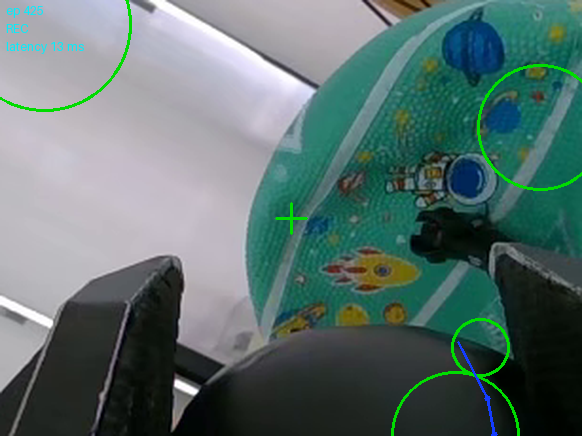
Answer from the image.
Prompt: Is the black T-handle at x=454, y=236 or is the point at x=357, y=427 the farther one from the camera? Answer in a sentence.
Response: The black T-handle at x=454, y=236 sits farther back.

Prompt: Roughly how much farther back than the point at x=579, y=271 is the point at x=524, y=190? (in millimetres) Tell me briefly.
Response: Roughly 167 mm farther from the camera.

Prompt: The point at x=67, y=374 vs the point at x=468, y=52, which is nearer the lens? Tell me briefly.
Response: The point at x=67, y=374, it seems.

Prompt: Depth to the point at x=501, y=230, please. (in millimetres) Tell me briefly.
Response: 254 mm or so.

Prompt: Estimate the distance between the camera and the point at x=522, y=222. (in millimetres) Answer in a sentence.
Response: It's about 250 mm away.

